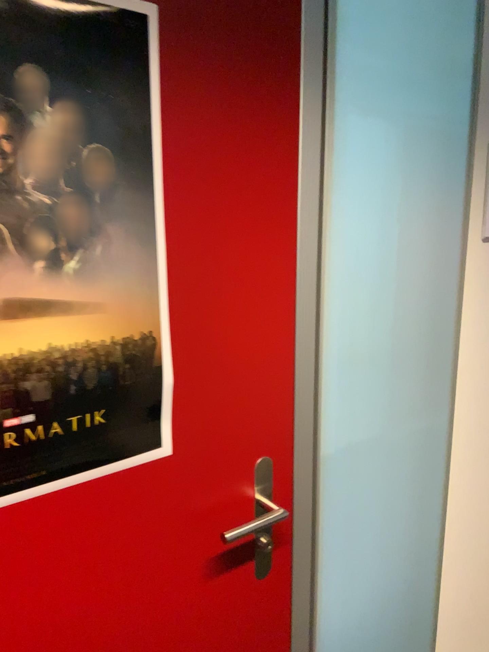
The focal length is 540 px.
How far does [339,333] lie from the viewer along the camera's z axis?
104 centimetres

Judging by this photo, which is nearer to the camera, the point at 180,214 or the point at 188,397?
the point at 180,214

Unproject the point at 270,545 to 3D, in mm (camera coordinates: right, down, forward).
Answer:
(49, 414, 996)

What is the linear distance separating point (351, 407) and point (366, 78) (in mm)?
624

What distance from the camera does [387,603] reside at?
1.29 metres

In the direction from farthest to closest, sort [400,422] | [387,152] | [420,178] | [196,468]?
[400,422], [420,178], [387,152], [196,468]

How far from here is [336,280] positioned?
3.31 feet

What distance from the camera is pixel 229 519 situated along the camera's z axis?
36.6 inches

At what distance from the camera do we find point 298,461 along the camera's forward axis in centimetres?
101

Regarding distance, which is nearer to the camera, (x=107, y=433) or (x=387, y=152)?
(x=107, y=433)

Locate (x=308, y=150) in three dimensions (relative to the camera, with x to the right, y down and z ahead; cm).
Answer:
(11, -28, 91)

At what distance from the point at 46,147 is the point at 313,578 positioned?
37.0 inches

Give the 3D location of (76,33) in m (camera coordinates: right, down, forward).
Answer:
(-0.20, -0.34, 0.64)

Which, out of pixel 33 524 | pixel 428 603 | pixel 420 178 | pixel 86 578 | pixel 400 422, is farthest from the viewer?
pixel 428 603

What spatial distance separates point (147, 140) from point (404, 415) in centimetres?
84

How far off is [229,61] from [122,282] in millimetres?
361

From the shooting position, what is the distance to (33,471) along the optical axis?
689 mm

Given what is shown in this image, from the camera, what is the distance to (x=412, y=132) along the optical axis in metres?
1.09

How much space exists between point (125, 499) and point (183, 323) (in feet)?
0.89

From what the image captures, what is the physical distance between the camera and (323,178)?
95 cm

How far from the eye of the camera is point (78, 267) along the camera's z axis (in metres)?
0.68

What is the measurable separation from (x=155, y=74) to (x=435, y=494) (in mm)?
1158

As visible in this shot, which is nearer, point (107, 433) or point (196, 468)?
point (107, 433)
